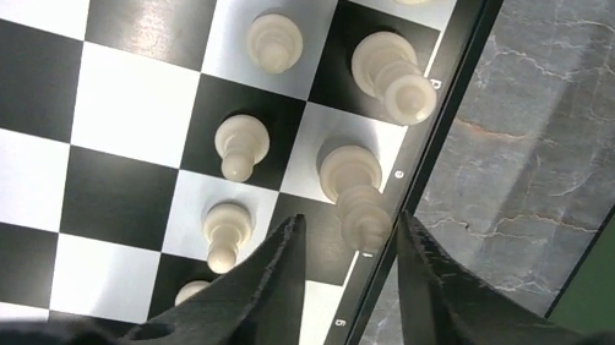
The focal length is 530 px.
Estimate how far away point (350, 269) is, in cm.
18.7
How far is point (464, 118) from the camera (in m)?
0.187
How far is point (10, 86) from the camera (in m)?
0.145
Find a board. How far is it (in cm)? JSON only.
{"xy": [48, 3], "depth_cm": 13.8}
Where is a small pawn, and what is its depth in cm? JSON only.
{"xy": [243, 137], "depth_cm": 15.3}
